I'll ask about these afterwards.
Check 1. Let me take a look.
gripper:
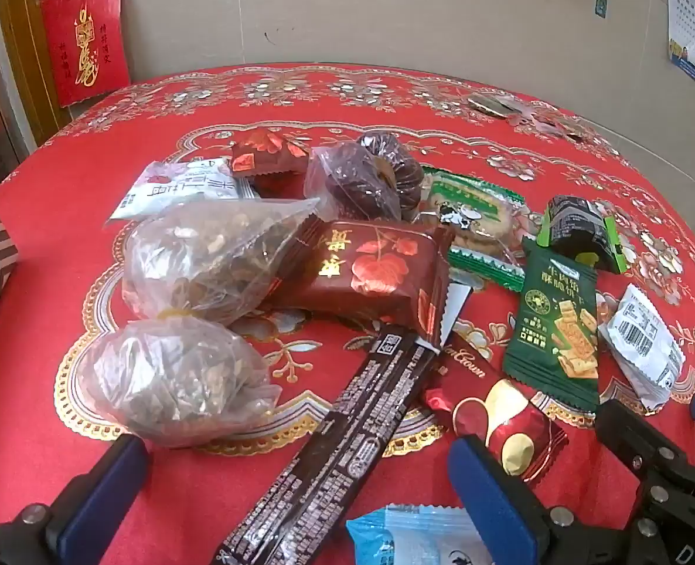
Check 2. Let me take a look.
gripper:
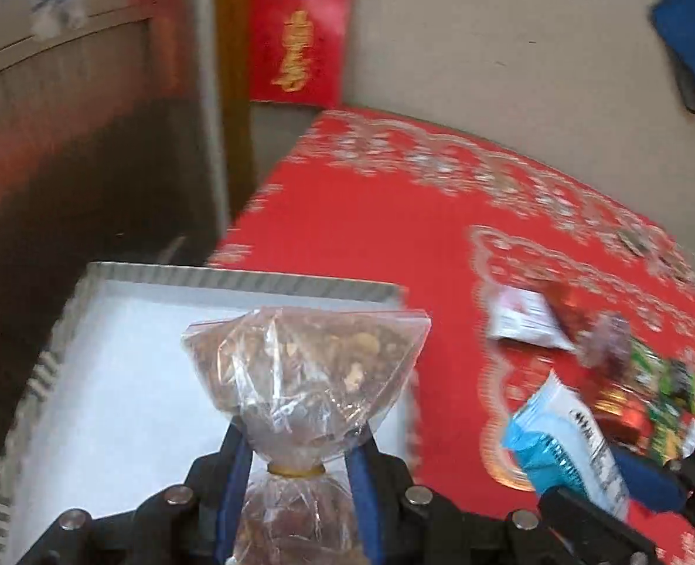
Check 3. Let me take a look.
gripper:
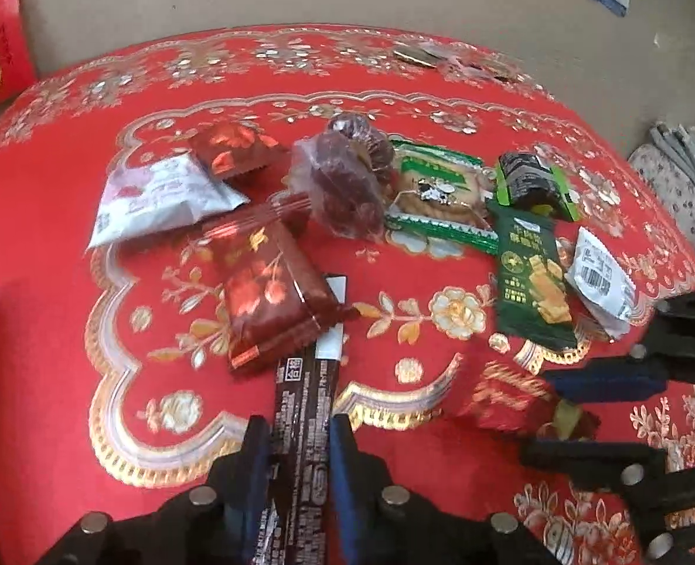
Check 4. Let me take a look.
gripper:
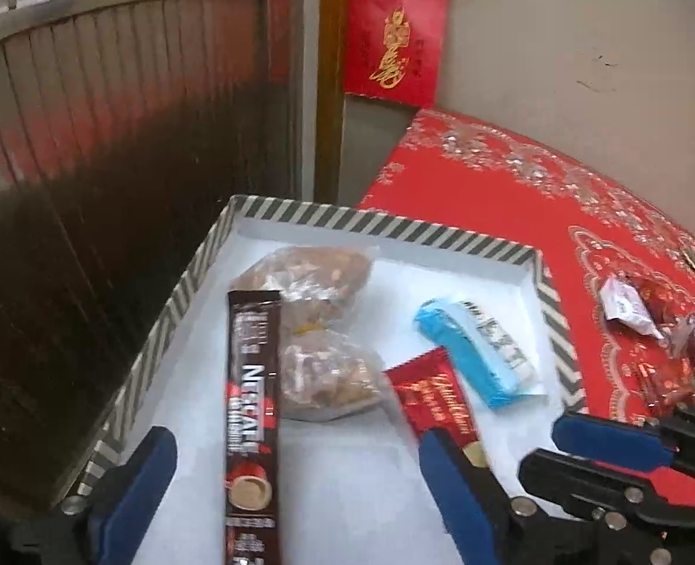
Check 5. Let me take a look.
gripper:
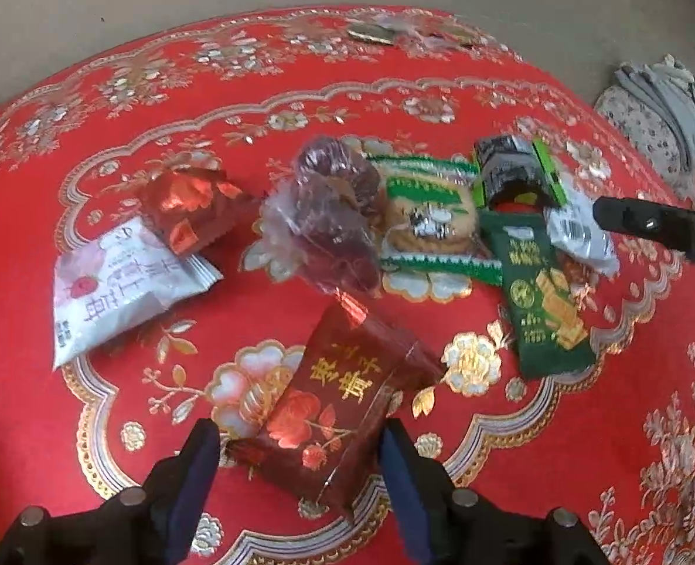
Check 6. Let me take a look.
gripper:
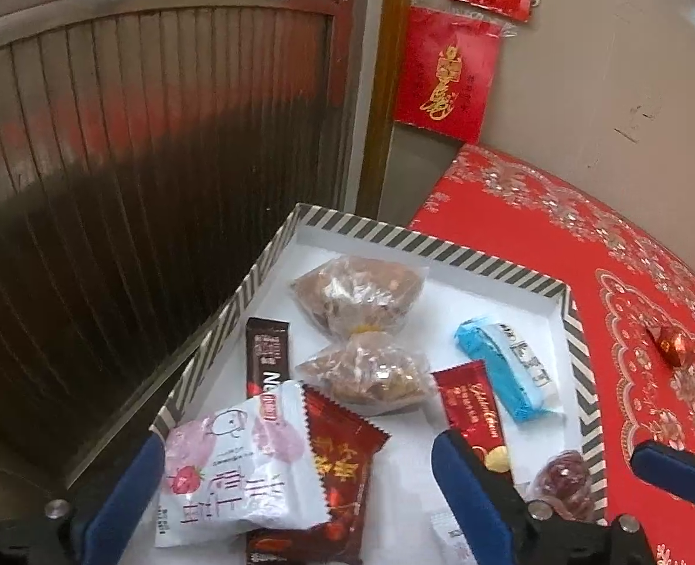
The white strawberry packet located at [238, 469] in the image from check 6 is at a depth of 118 millimetres.
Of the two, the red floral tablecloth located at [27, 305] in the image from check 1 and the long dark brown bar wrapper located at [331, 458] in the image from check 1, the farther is the red floral tablecloth.
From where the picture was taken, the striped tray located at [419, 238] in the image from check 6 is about 257 millimetres away.
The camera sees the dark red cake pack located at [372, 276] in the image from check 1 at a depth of 122 millimetres.
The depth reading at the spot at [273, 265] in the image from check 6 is 235 millimetres.
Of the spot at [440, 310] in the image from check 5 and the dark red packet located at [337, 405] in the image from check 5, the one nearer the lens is the dark red packet located at [337, 405] in the image from check 5.
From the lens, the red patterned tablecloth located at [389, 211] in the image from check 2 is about 367 millimetres away.
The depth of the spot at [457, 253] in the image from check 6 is 256 millimetres.
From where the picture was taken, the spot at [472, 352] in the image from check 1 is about 128 millimetres away.
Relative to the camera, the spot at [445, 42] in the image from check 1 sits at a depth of 499 millimetres.
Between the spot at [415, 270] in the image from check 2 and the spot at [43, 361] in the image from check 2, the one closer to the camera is the spot at [43, 361] in the image from check 2.
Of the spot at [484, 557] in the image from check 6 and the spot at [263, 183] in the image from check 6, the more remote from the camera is the spot at [263, 183] in the image from check 6.
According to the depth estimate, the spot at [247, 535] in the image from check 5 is 100 millimetres from the camera.
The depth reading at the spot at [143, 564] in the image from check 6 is 99 millimetres.
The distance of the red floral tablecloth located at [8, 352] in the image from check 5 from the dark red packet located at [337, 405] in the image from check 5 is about 169 millimetres.
